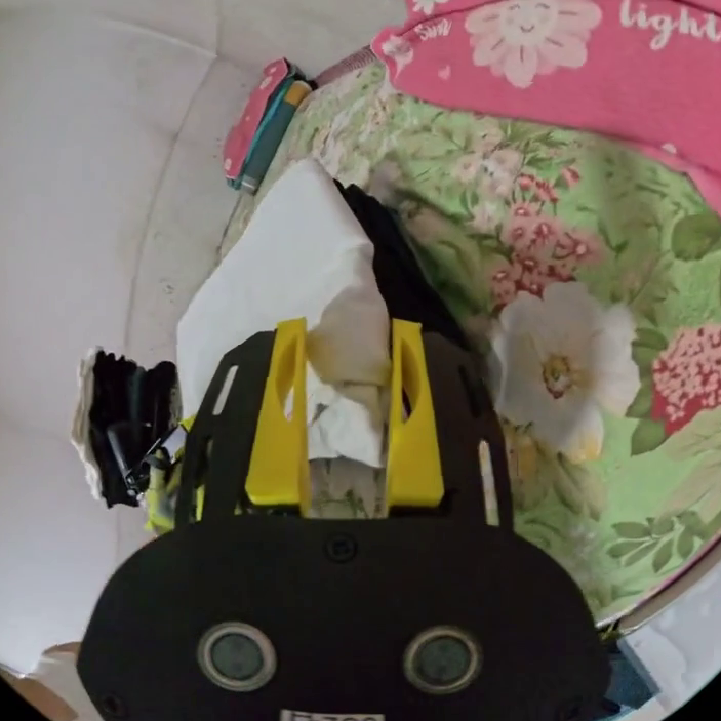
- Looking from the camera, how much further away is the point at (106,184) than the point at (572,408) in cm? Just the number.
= 54.4
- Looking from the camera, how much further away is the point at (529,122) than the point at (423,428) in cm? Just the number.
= 6.7
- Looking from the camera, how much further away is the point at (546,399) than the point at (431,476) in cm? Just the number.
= 6.4
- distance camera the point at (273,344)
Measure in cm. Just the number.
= 9.9
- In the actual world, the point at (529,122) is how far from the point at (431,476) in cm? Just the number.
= 23.8
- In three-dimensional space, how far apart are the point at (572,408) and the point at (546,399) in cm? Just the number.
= 1.5
